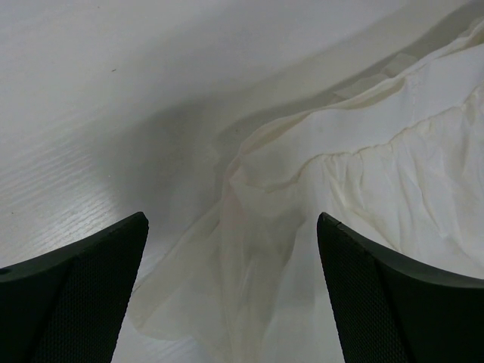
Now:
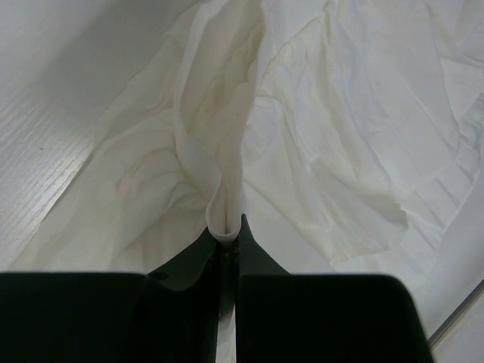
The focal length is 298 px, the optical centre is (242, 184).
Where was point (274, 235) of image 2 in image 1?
hidden
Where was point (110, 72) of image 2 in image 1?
[307, 84]
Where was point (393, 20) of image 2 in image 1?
out of view
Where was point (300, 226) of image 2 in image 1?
hidden
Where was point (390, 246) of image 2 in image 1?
out of view
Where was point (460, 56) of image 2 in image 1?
out of view
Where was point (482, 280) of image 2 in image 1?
out of view
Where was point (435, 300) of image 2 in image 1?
out of view
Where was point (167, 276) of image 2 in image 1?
on the gripper
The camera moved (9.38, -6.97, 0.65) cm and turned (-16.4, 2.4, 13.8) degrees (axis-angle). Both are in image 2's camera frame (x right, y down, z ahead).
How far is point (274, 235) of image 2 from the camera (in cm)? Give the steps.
Same point in image 1: hidden, so can't triangulate
Estimated depth: about 24.3 cm
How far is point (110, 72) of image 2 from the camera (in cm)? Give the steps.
Same point in image 1: (307, 84)
Lens distortion: small
Without the rotation = (307, 84) rotated by (16.4, -2.4, -13.8) degrees = (263, -36)
Parallax in x = 263 - 110 = 153 px
Pixels from centre = 263 - 242 = 21 px
Depth = (focal length * move right - pixels from centre * move ahead) / parallax = (298 * 9.38 - 21 * 0.65) / 153 = (2795.24 - 13.65) / 153 = 2781.59 / 153 = 18.2 cm
